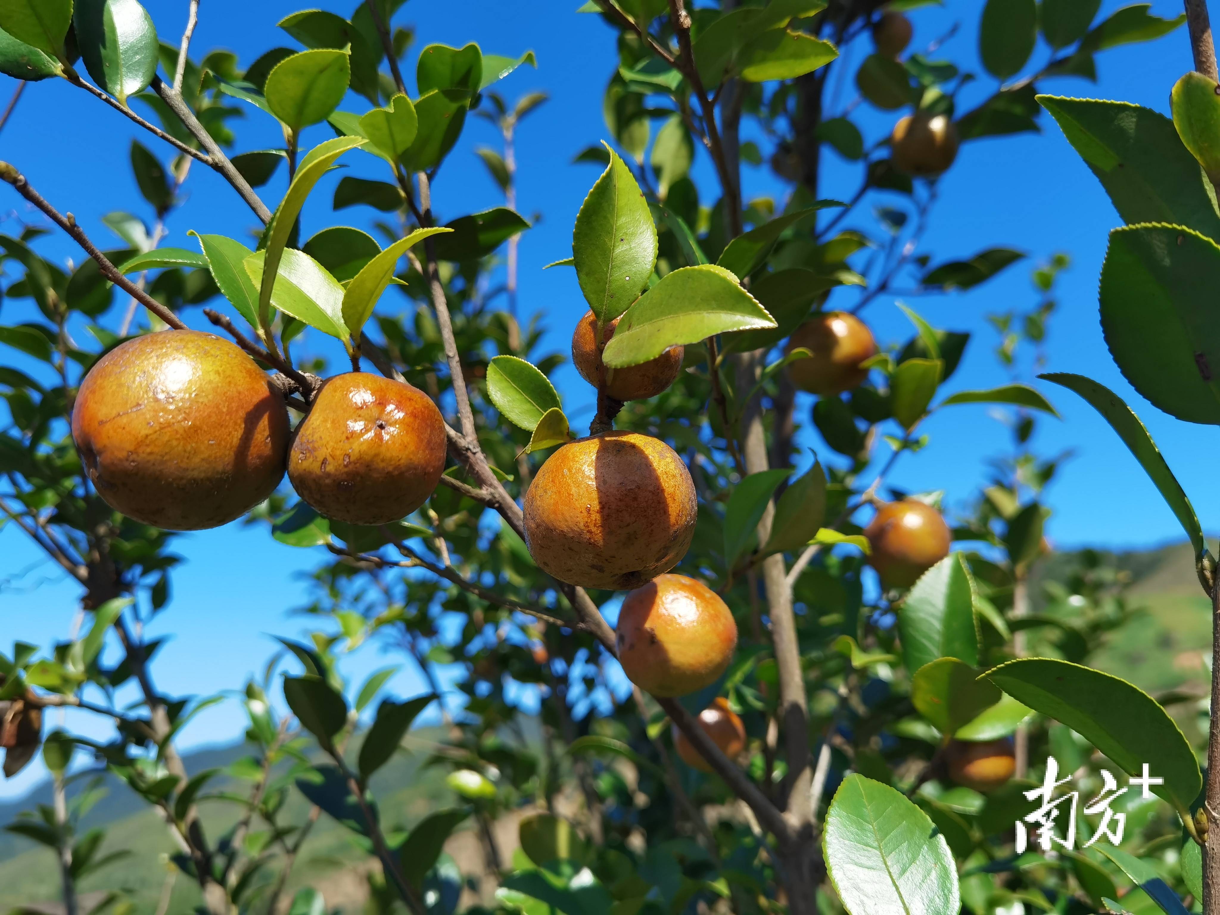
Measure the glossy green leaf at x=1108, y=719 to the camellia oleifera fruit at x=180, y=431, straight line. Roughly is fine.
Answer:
~194 millimetres
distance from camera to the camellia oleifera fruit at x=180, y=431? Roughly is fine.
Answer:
~183 millimetres
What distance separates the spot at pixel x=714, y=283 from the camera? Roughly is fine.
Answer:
~167 millimetres
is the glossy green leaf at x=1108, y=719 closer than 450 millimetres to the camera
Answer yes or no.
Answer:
Yes
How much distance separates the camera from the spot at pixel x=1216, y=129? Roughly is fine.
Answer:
~168 millimetres
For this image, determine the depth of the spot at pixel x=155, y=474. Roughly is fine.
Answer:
~183 millimetres
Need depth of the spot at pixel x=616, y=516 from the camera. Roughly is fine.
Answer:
~191 millimetres
